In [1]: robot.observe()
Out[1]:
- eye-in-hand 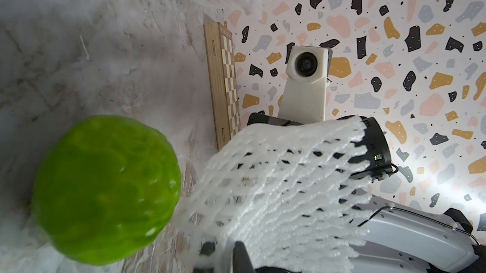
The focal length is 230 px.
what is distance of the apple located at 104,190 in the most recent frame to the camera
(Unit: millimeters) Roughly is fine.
Approx. 102 mm.
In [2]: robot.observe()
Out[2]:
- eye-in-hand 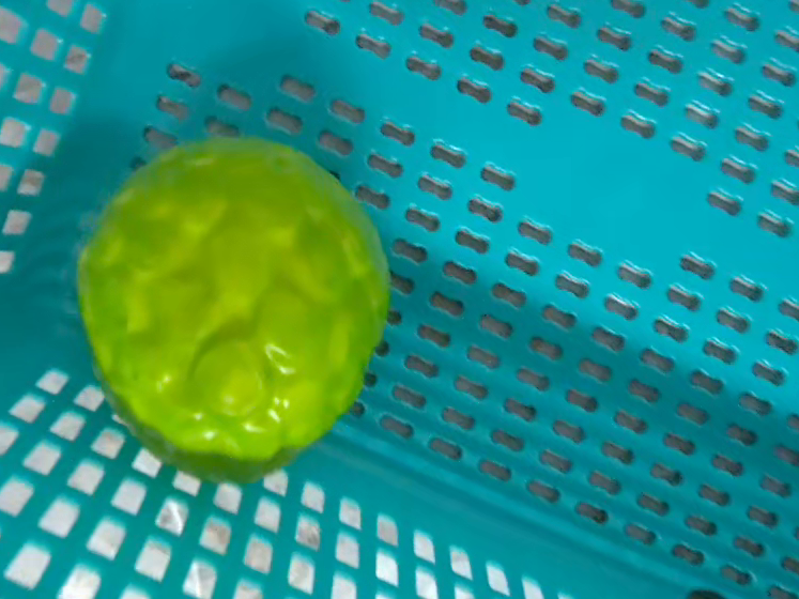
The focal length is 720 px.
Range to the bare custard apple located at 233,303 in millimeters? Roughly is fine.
Approx. 140 mm.
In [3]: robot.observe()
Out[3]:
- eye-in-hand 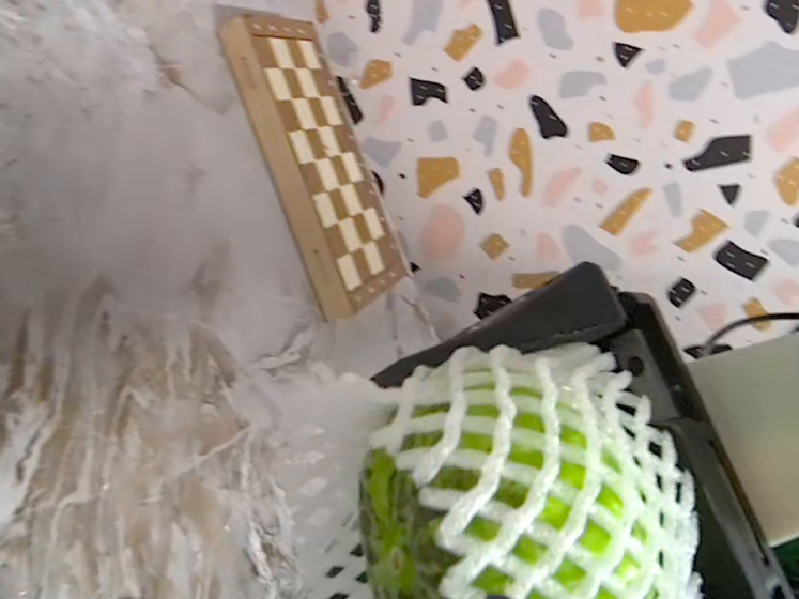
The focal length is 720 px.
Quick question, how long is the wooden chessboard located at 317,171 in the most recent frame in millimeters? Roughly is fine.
Approx. 239 mm.
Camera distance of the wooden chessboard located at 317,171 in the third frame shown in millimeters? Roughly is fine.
Approx. 582 mm.
